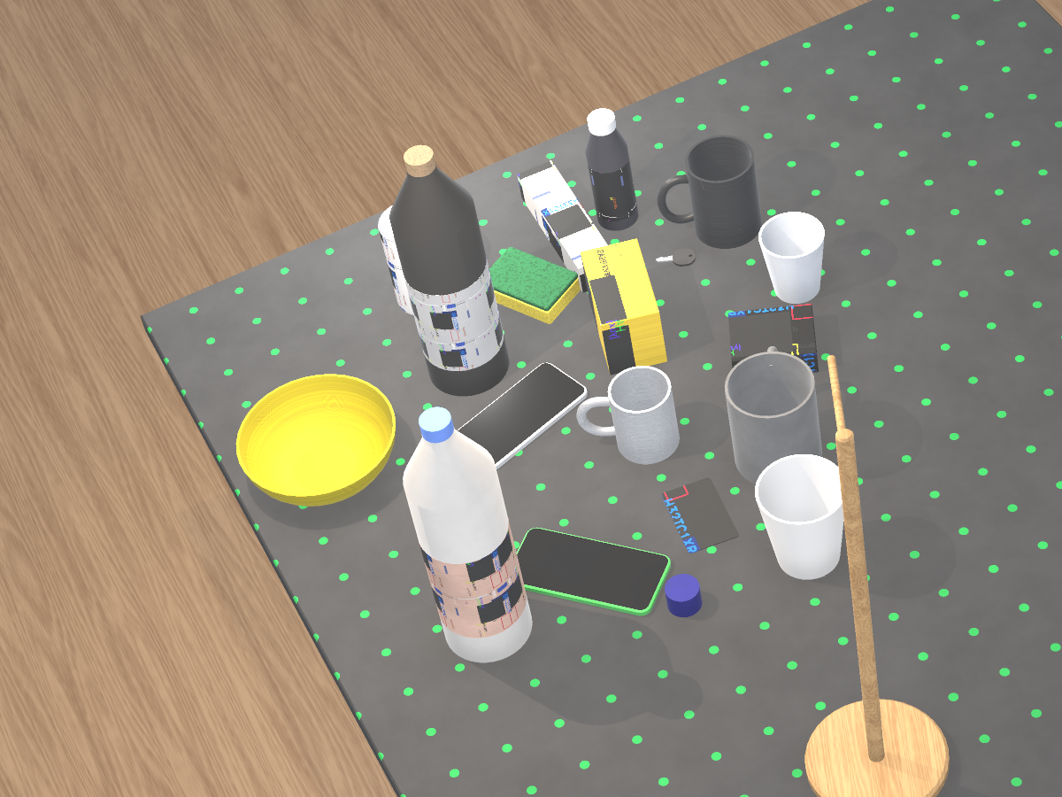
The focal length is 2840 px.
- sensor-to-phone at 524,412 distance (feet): 9.8
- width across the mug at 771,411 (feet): 0.3
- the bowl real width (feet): 0.5
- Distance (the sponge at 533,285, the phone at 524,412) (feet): 0.6
